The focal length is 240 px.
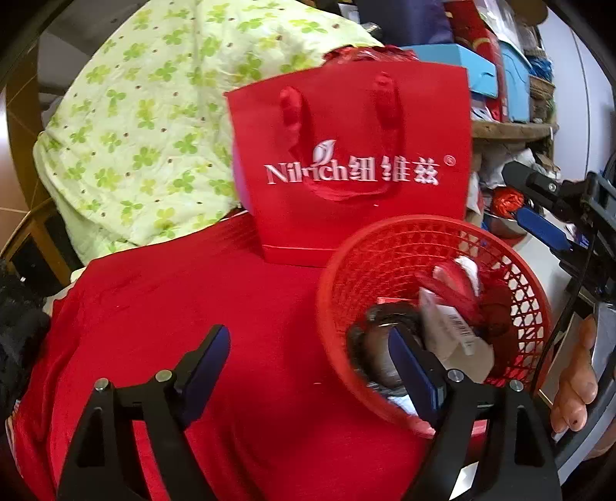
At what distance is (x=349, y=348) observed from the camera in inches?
7.77

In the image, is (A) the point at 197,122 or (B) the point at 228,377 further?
(A) the point at 197,122

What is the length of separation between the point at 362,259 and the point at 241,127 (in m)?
0.274

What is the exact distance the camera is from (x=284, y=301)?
0.392m

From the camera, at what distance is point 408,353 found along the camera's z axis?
86mm

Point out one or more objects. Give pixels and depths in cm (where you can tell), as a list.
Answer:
- red cloth (193, 301): 43.6 cm
- red gift bag (347, 135): 28.1 cm
- red mesh basket (385, 247)
- medicine box (449, 332): 15.9 cm

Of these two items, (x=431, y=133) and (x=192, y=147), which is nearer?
(x=431, y=133)

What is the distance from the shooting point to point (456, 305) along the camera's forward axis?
180 mm

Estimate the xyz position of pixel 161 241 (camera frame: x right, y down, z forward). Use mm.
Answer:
(-521, -76, 737)

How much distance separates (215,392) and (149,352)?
0.182 metres

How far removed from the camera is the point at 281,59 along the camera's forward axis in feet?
1.507

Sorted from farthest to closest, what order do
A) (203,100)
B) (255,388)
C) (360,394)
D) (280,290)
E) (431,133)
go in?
(203,100), (280,290), (255,388), (431,133), (360,394)

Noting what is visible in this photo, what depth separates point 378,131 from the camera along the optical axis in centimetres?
26.1

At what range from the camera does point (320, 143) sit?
0.302m

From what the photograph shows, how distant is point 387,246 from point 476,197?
0.613 m

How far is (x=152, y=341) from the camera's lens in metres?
0.371

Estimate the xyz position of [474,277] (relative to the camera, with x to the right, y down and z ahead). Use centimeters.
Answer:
(18.2, 1.6, 20.8)

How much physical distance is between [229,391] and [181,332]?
0.167m
